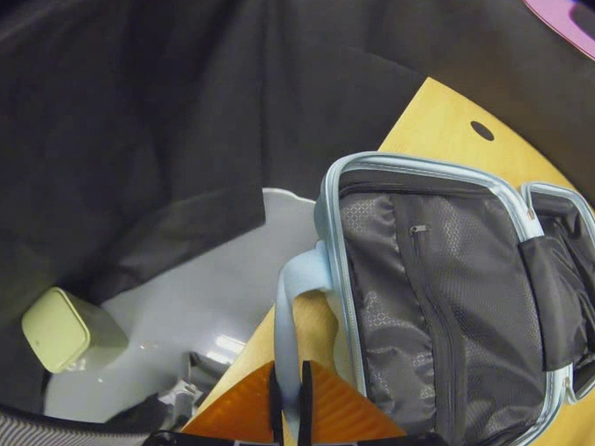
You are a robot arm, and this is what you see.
Tell me the distance from the camera to pixel <483, 90>. Give it in centimeters. Format: JSON

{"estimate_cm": 43.7}

Farther one, pixel <465, 237> or pixel <162, 217>? Format: JSON

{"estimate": "pixel <162, 217>"}

How much distance separates the camera from pixel <388, 178>, in centimeters? Format: JSON

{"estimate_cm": 23.6}

What's the distance to pixel <238, 420> from the camera position, in centimeters? Format: JSON

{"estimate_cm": 7.7}

